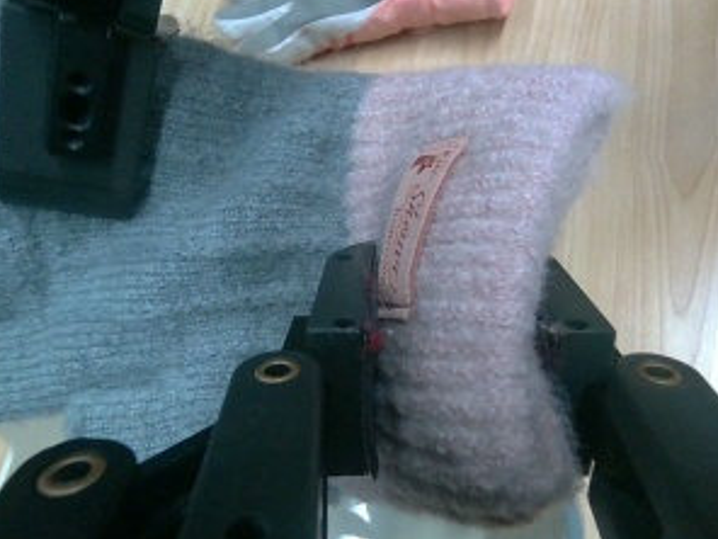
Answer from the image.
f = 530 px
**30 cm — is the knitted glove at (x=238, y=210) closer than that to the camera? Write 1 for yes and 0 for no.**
1

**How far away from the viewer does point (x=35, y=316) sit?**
approximately 12.9 cm

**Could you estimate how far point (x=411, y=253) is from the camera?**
approximately 9.4 cm

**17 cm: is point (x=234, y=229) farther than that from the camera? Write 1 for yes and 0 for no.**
0

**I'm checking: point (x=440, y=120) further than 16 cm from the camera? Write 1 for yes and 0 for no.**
0

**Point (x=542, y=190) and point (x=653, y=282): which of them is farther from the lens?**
point (x=653, y=282)

